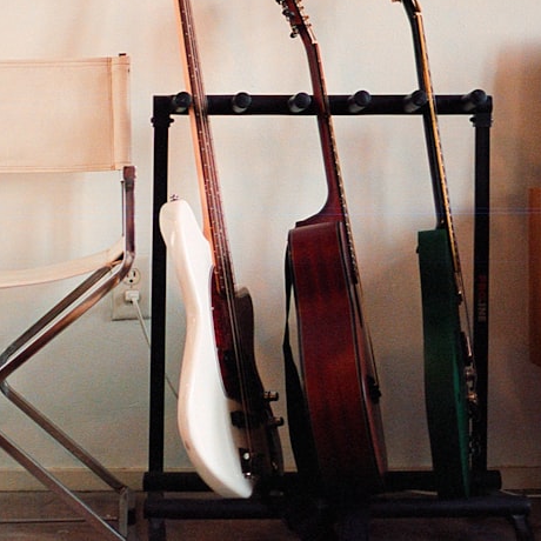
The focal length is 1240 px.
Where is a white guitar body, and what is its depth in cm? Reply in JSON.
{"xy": [202, 361], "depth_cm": 212.7}
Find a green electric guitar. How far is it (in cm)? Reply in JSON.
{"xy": [438, 284], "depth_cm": 230.7}
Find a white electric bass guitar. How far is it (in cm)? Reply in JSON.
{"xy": [207, 282], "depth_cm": 220.5}
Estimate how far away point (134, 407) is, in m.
2.64
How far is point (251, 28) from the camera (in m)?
2.64
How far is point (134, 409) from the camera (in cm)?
264.3
